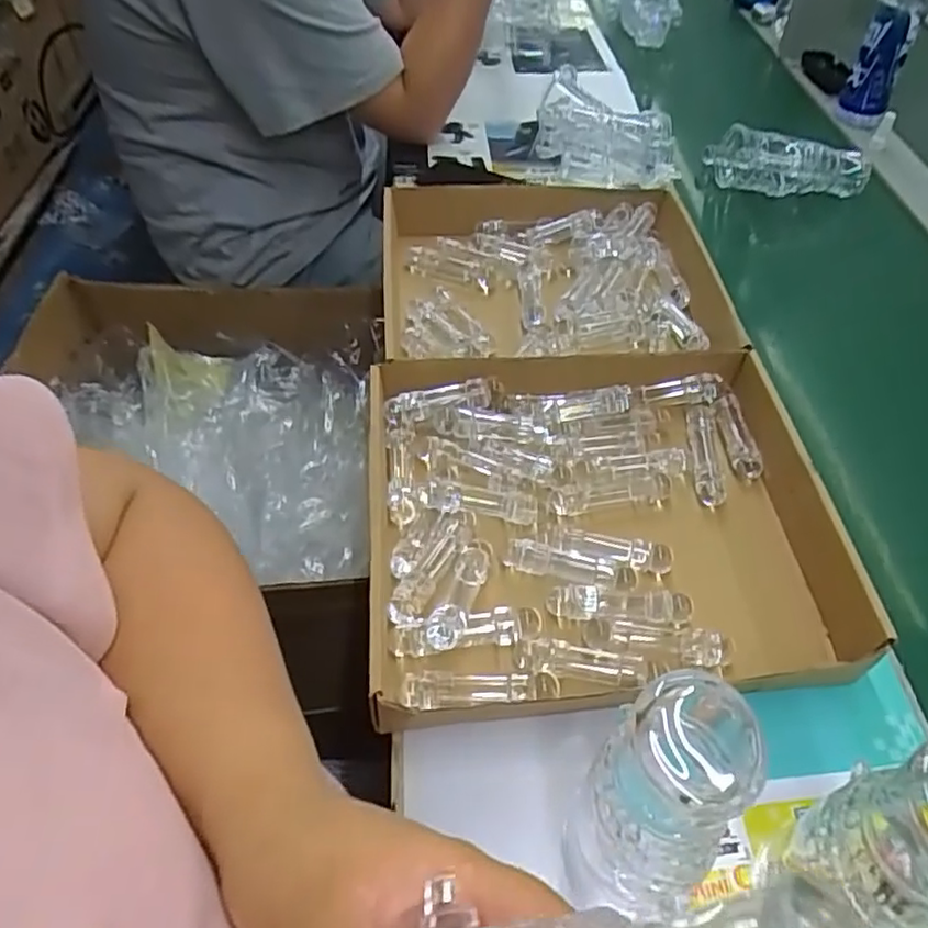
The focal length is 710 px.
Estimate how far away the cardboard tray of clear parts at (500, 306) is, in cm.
69.0
